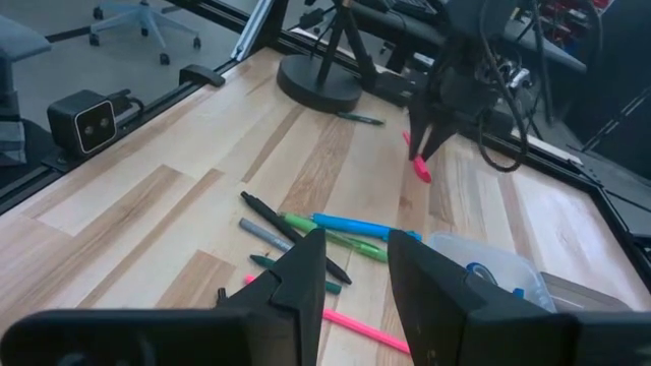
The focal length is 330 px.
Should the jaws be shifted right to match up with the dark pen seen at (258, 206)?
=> No
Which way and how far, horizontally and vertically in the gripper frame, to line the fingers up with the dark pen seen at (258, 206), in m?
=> Left 0.080 m, down 0.085 m
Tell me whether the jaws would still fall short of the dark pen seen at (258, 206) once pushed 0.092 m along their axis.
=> Yes
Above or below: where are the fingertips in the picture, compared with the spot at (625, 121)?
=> Below
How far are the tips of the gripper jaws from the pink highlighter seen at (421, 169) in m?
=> 0.421 m
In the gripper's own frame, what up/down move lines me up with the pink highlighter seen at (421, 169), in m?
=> Down 0.098 m
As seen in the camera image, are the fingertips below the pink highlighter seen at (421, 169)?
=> Yes
